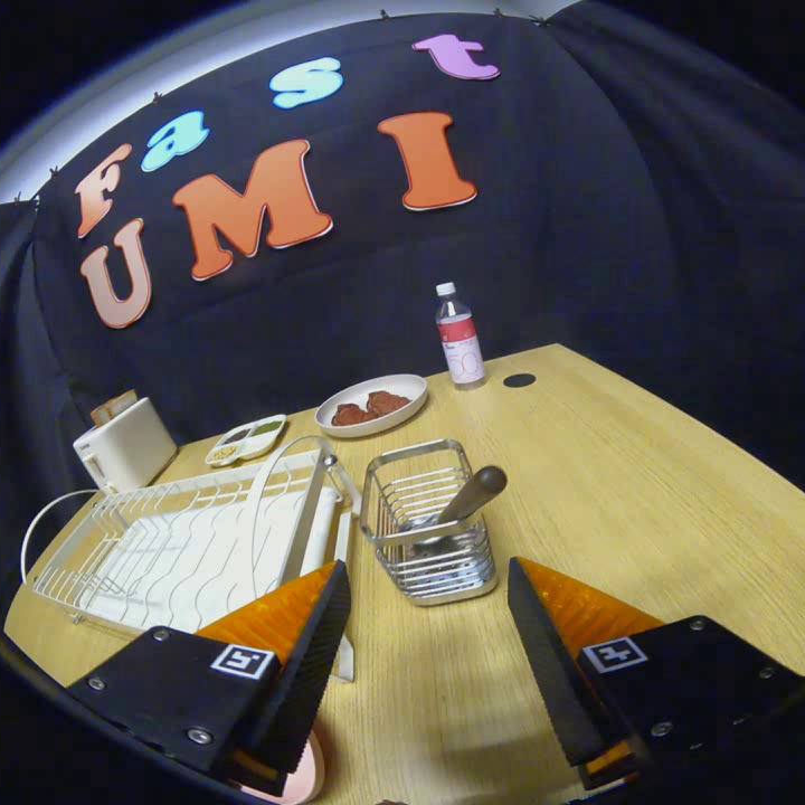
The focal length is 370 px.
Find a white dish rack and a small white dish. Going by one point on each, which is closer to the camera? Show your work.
White dish rack: at (171, 555), depth ≈ 34.7 cm
Small white dish: at (399, 384), depth ≈ 68.2 cm
Comparison: 34.7 < 68.2
Answer: white dish rack
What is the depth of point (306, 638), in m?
0.08
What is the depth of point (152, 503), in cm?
51.5
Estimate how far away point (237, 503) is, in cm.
43.7
